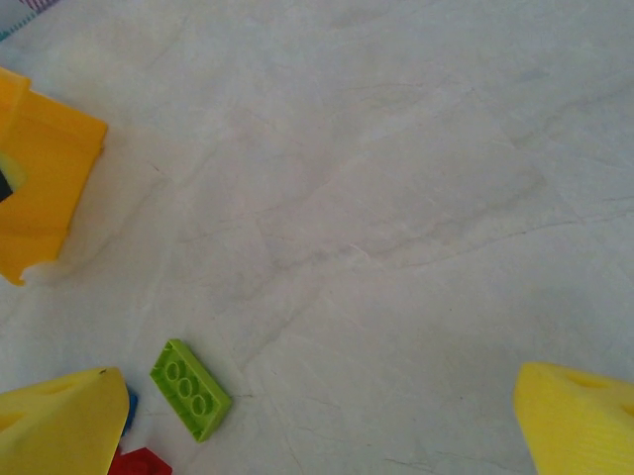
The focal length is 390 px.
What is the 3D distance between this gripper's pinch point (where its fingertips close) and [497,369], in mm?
120

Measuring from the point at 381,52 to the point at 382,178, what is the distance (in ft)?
0.258

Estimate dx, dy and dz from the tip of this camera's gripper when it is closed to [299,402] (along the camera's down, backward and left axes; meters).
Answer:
(0.059, -0.131, 0.009)

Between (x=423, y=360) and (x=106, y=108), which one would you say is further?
(x=106, y=108)

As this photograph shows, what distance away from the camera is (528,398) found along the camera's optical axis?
0.288 feet

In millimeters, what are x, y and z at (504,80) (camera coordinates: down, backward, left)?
(-80, -194, -97)

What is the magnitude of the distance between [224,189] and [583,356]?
0.229 meters

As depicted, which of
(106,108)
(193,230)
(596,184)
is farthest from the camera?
(106,108)

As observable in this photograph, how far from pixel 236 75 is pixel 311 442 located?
0.256 metres

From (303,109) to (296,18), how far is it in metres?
0.072

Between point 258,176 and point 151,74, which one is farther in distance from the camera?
point 151,74

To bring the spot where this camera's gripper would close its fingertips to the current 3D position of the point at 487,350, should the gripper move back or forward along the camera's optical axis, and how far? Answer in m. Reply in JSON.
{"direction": "forward", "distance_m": 0.086}

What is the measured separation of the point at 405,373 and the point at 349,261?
0.218ft

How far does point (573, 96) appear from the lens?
0.582 feet

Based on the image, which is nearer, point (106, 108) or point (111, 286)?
point (111, 286)

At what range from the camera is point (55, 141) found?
1.116 ft

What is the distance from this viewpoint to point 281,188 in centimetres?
25.4

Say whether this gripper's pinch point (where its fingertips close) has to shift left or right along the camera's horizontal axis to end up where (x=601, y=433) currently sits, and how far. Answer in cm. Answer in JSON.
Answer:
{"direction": "right", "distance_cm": 4.8}

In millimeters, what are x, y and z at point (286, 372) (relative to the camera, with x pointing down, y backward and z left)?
(80, -232, 15)

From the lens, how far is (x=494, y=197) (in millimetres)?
188

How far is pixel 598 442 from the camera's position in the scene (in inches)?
2.64

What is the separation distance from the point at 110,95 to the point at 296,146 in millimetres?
242

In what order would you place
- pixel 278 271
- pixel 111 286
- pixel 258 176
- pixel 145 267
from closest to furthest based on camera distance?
pixel 278 271
pixel 258 176
pixel 145 267
pixel 111 286

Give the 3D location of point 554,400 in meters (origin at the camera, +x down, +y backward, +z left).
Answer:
(0.033, -0.079, -0.049)

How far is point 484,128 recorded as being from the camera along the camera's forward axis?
0.196 metres

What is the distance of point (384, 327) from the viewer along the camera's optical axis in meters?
0.206

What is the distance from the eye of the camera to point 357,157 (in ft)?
0.754
